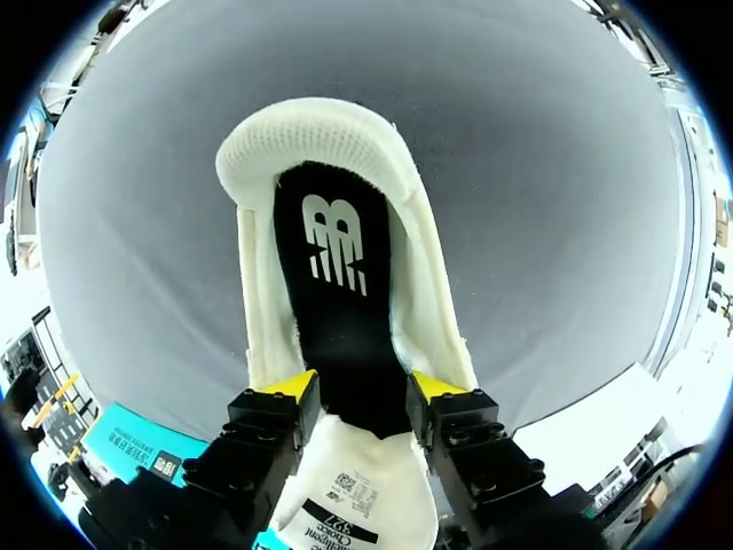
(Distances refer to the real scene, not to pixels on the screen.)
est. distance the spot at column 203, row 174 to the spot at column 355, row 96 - 13 cm.
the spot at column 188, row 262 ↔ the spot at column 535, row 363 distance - 35 cm.
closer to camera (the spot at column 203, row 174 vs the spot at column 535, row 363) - The spot at column 203, row 174.
